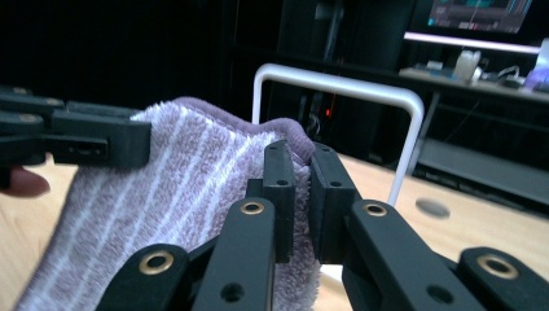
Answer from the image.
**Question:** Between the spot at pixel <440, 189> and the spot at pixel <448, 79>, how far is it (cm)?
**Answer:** 80.3 cm.

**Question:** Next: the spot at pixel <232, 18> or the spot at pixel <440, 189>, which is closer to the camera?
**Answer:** The spot at pixel <440, 189>.

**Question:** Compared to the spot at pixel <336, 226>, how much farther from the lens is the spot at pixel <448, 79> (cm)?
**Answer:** 102.3 cm.

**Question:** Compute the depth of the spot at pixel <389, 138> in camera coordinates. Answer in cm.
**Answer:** 203.3 cm.

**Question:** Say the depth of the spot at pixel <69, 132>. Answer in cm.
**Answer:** 12.9 cm.

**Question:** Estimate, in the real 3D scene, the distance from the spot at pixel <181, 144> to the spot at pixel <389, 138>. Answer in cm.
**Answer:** 209.0 cm.

